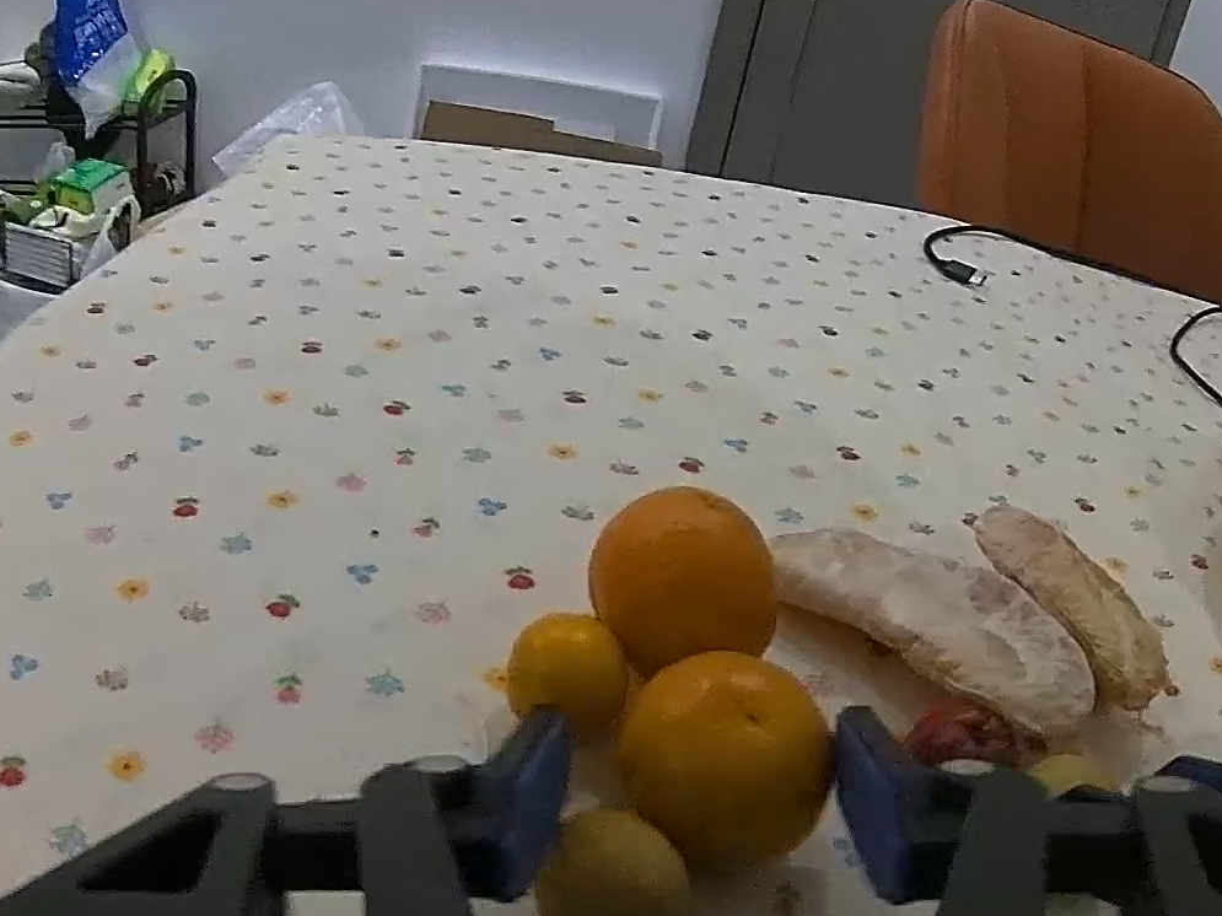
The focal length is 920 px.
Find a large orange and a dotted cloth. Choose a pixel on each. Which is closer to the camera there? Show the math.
Large orange: at (679, 569), depth: about 18.4 cm
Dotted cloth: at (257, 507), depth: about 21.8 cm
Depths: 18.4 < 21.8
Answer: large orange
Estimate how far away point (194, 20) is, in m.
1.404
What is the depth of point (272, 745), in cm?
16.4
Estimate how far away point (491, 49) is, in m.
1.526
